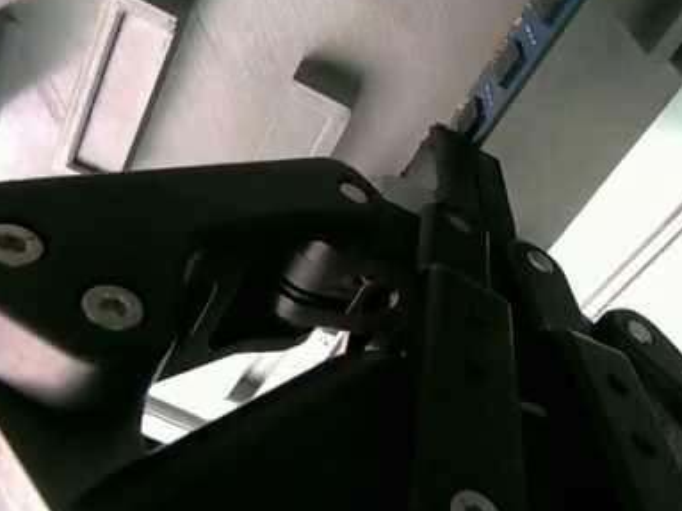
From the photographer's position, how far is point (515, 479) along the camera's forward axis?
7.3cm

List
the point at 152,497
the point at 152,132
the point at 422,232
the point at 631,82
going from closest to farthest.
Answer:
the point at 152,497
the point at 422,232
the point at 631,82
the point at 152,132

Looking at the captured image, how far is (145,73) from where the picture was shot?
0.180m

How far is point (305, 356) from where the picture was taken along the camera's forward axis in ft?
0.839

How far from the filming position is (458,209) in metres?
0.129

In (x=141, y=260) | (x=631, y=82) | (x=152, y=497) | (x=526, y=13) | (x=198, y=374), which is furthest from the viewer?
(x=198, y=374)

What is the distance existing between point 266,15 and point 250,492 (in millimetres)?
138

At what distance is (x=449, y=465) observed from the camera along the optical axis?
0.232 feet

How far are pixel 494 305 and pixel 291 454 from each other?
0.040m

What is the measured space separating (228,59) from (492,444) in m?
0.138

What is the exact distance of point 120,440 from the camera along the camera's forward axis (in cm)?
7.8

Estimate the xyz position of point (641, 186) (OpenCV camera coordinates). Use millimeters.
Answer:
(87, -20, 197)

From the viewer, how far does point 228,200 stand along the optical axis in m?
0.103

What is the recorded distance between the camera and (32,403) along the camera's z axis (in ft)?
0.250

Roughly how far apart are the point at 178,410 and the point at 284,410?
8.22 inches

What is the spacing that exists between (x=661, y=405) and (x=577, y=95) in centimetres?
9.7

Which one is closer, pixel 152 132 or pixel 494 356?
pixel 494 356

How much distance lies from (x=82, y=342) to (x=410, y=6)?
128 mm

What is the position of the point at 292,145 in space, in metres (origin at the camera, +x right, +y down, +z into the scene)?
(-0.012, -0.029, 0.187)

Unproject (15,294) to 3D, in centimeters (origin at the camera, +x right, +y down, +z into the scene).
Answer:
(-3.3, 0.4, 7.5)

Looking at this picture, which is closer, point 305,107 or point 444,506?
point 444,506

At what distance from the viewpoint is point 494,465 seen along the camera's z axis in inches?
2.88

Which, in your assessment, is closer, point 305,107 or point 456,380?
point 456,380
